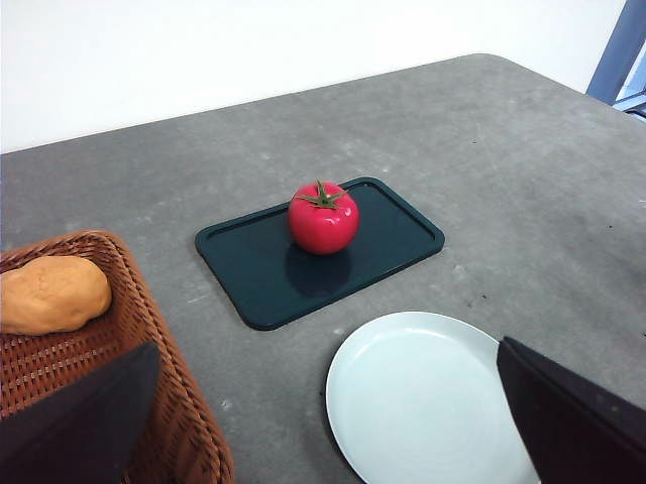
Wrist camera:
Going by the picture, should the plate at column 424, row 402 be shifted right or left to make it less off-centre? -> Left.
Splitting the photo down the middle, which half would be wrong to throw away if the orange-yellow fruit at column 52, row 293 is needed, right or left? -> Left.
